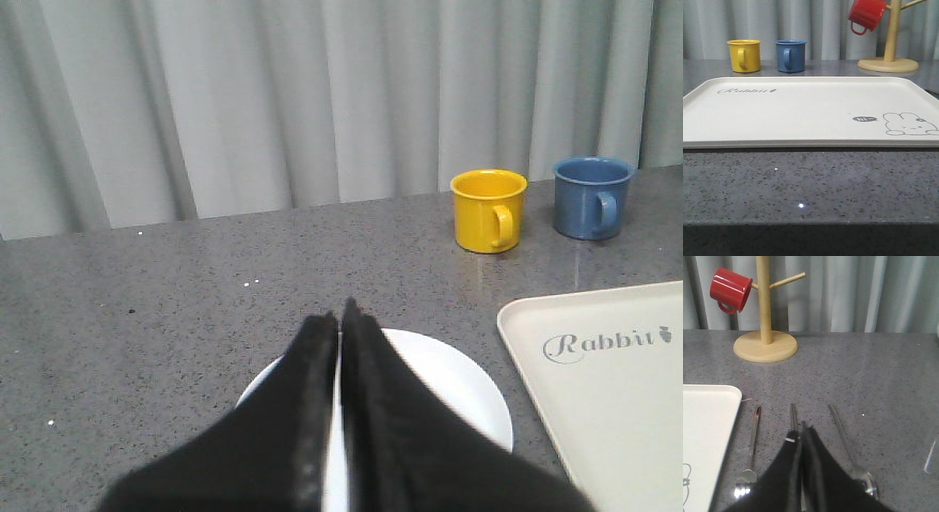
1. How far forward until the jaws are level with the spoon at (842, 437)?
A: 0.232 m
B: 0.779 m
C: 0.425 m
A
2. Where does the fork at (753, 437) sit, left or right, with respect to the gripper?
A: left
B: right
A
3. Relative to the gripper, is the spoon at (842, 437) on the left?
A: No
B: Yes
A
4. For alignment with the chopsticks at (793, 415), would you move the gripper left or right?
A: right
B: left
B
